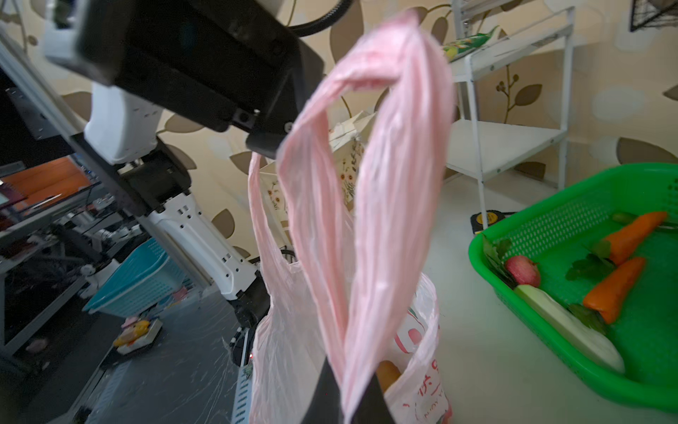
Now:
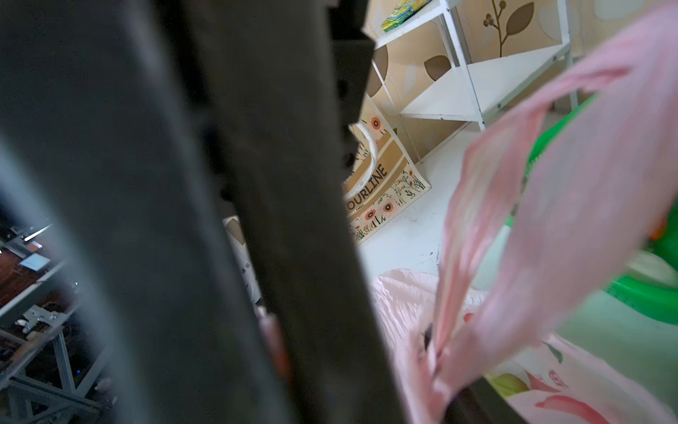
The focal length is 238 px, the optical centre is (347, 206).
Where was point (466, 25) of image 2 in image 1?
[480, 85]
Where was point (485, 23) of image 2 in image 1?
[498, 88]
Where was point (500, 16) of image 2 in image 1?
[511, 87]
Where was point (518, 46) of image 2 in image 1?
[523, 118]
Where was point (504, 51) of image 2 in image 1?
[509, 118]
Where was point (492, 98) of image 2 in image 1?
[494, 161]
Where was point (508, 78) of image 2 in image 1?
[510, 147]
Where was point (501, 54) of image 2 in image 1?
[506, 120]
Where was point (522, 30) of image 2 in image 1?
[527, 104]
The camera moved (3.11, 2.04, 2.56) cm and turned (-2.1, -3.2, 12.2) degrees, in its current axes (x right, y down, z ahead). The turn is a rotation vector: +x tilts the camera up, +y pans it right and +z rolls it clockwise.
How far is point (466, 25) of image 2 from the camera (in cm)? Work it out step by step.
In image 1: (480, 85)
Lens distortion: small, but non-square pixels can throw off triangulation
Estimated depth ≈ 66.6 cm
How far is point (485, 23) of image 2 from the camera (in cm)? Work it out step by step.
In image 1: (498, 88)
Lens distortion: small, but non-square pixels can throw off triangulation
Estimated depth ≈ 61.8 cm
